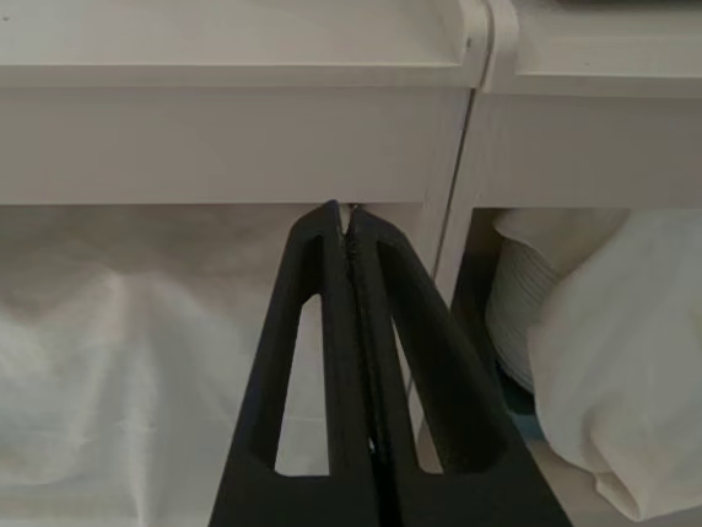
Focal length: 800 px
**Guess how far point (517, 151) is from the lens. Answer in cm. Use a full sentence.**
The picture puts point (517, 151) at a depth of 50.8 cm.

**So how far away from us is point (129, 391) in this picture? Answer in cm. Use a full sentence.**
The camera sees point (129, 391) at a depth of 71.9 cm.

**Checking: how far is point (600, 310) from my camera right now? Answer in cm. Use a full sentence.**
In this image, the depth of point (600, 310) is roughly 75.1 cm.

**Report the point-to-point distance between point (147, 195) and point (129, 391). Answer in cm. Use a full sentence.**
Going straight from point (147, 195) to point (129, 391) covers 28.2 cm.

**What's the distance between point (614, 60) and point (362, 52)? Answer in cm. Use a full sentence.**
The distance of point (614, 60) from point (362, 52) is about 14.9 cm.

**Find the real distance, not the image one, between point (517, 151) and point (600, 310). Answer in cm. Use a full sentence.**
The real-world distance between point (517, 151) and point (600, 310) is approximately 29.4 cm.

